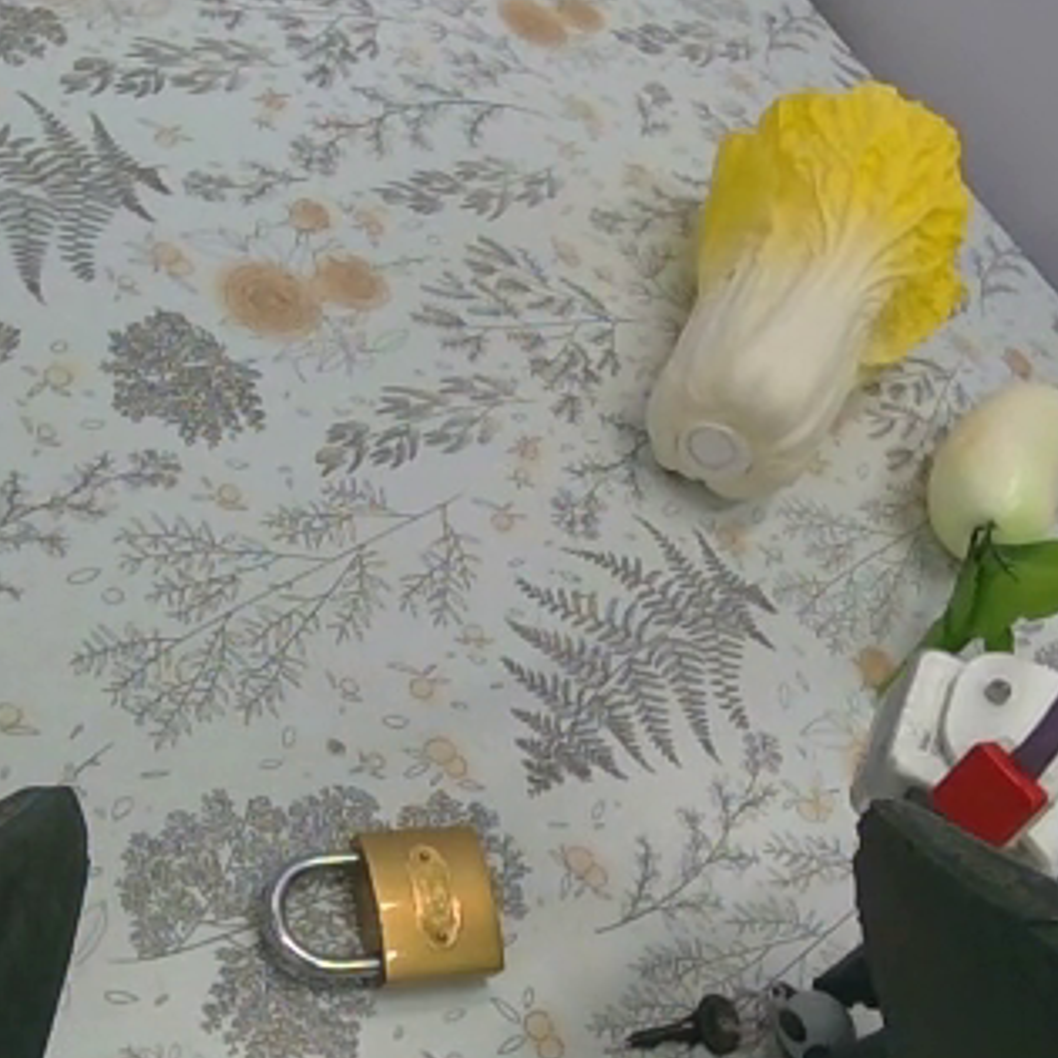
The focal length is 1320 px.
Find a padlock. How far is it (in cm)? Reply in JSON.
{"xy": [424, 901], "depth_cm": 39.5}
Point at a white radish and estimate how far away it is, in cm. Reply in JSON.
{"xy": [999, 468], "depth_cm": 57.8}
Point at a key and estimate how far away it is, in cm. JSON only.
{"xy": [710, 1029], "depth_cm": 43.1}
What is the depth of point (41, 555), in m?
0.423
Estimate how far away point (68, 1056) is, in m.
0.350
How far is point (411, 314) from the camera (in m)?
0.548
